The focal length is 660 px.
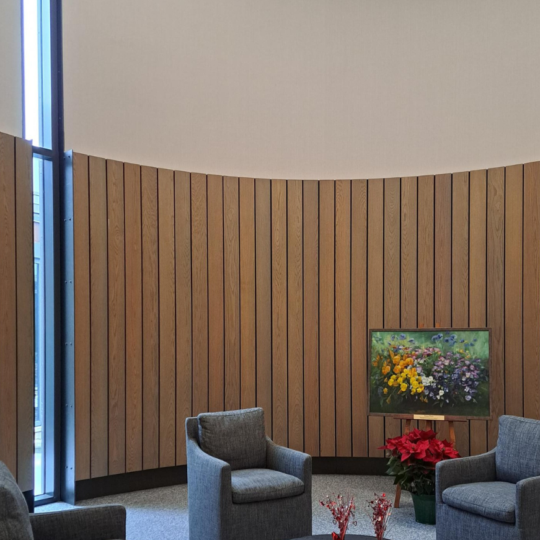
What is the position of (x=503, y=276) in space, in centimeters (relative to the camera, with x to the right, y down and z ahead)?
(201, 5, 568)

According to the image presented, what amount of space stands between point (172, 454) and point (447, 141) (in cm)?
378

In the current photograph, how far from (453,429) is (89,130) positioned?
3841 mm

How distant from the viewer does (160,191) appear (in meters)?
5.72

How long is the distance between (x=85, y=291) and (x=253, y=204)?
1711mm

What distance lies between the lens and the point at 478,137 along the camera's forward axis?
6.05 metres

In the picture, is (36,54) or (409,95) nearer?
(36,54)

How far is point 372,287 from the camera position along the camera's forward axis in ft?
20.0

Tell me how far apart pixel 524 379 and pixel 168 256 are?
10.5 ft

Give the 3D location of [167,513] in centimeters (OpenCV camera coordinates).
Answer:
(-76, 181, 497)

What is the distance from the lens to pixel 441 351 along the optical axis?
17.5 feet

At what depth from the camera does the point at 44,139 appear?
17.6ft

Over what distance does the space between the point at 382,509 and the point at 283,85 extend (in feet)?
14.6

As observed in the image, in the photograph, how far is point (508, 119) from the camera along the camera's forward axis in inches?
233

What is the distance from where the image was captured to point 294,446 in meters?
6.09

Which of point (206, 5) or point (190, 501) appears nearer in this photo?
point (190, 501)

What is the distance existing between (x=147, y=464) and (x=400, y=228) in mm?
3031

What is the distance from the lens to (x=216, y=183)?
5.97 metres

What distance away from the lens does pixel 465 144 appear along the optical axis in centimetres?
611

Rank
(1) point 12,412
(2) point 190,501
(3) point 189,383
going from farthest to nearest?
(3) point 189,383 > (1) point 12,412 > (2) point 190,501

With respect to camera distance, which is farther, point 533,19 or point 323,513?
point 533,19

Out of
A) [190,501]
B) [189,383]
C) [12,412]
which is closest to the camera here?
[190,501]

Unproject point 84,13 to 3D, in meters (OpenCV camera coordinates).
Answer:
(-1.56, -2.16, 5.51)
